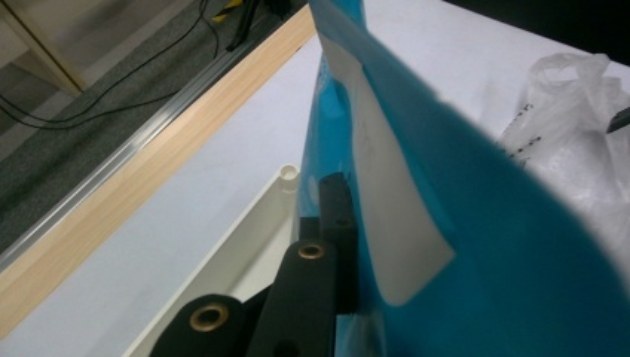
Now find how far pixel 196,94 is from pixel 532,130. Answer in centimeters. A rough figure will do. 124 centimeters
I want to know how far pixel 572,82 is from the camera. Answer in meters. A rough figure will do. 0.40 meters
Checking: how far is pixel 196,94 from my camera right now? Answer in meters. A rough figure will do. 1.33 meters
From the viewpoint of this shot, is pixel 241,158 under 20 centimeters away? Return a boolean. false
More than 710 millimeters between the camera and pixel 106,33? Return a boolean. true
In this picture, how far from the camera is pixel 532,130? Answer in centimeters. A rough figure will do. 40 centimeters
